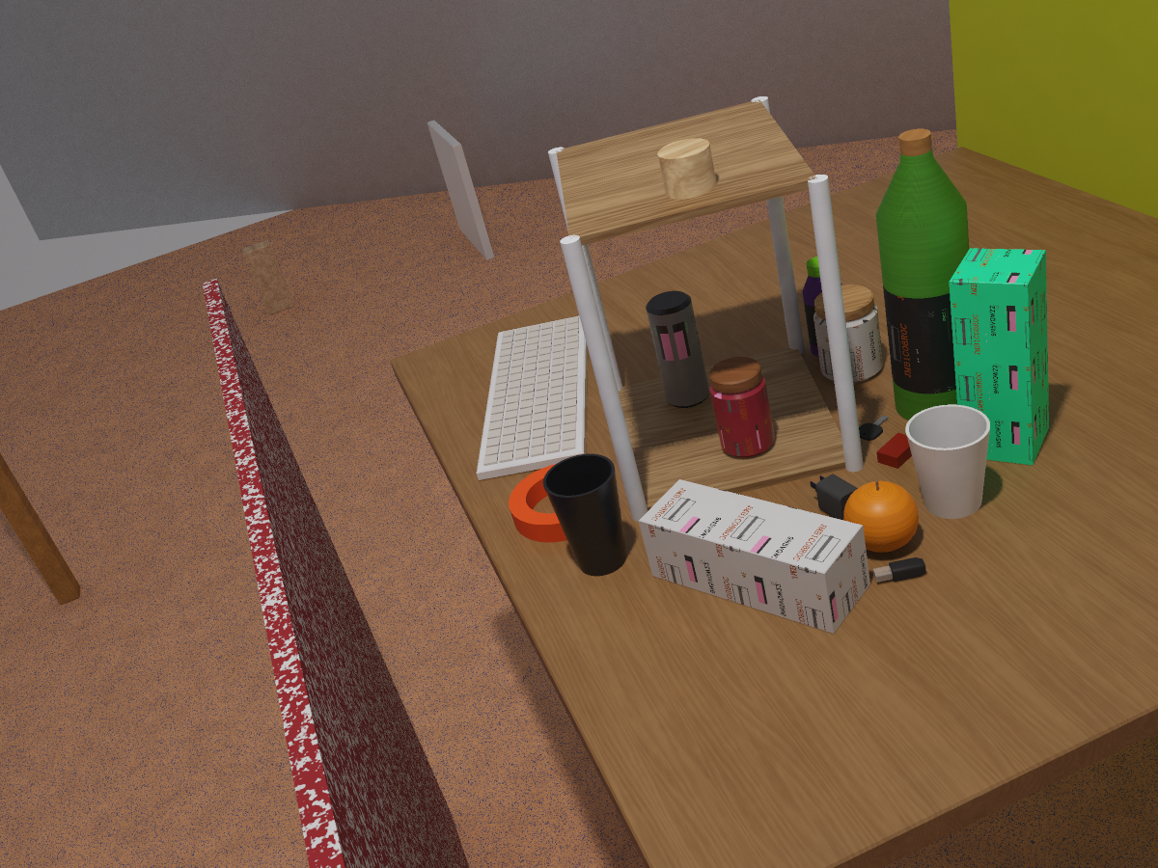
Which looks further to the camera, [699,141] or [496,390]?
[496,390]

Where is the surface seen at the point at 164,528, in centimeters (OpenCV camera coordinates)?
(-117.4, 26.9, 325.7)

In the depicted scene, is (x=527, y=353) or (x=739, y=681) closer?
(x=739, y=681)

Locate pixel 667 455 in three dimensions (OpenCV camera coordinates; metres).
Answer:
(0.100, 0.025, 1.299)

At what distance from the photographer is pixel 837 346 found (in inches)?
44.44

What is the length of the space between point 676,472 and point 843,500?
209 millimetres

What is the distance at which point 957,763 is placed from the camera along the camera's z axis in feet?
2.867

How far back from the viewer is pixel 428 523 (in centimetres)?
297.3

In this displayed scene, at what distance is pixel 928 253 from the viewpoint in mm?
1136

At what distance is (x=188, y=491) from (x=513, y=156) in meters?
2.255

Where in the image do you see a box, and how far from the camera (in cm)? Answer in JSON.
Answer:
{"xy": [758, 554], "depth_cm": 102.2}

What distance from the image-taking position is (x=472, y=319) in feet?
12.971

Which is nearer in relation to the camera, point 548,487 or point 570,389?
point 548,487

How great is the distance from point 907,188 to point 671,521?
40.0 centimetres

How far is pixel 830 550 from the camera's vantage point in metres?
1.004

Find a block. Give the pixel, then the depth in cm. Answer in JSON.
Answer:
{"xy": [895, 451], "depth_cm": 119.7}

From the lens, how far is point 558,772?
217.2 cm

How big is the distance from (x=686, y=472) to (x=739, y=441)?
6.8 cm

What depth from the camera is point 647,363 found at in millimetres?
1505
